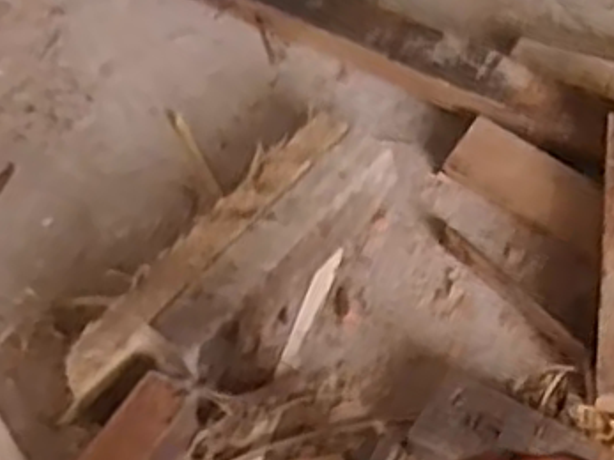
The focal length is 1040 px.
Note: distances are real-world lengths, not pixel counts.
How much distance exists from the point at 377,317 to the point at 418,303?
1.42 inches

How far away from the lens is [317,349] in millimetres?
861

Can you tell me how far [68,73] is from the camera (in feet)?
3.409

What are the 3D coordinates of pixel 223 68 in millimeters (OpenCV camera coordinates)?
(-78, -156, 1026)

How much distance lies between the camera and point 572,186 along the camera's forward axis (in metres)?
0.834

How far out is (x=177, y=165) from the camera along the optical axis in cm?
97.4

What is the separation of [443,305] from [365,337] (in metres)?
0.070

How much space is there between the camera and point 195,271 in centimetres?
84.6

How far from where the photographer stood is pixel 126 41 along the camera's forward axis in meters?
1.062

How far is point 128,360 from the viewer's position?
824 millimetres

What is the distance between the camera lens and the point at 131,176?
979mm

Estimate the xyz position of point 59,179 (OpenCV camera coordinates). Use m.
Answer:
(-0.223, -0.046, 0.987)

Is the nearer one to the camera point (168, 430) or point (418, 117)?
point (168, 430)

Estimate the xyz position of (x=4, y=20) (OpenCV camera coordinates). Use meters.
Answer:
(-0.301, -0.211, 1.100)

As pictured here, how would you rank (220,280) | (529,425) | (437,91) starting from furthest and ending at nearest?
(437,91) → (220,280) → (529,425)

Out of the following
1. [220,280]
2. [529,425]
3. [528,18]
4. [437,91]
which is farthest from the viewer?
[528,18]

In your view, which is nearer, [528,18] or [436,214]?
[436,214]

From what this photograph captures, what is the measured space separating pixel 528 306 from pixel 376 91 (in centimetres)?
26.8

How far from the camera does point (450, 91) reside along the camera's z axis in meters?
0.924

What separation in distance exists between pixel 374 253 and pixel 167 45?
31.8 cm

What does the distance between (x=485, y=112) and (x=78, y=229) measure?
14.77 inches

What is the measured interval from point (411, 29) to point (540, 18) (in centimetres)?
16.1

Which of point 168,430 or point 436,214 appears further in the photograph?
point 436,214
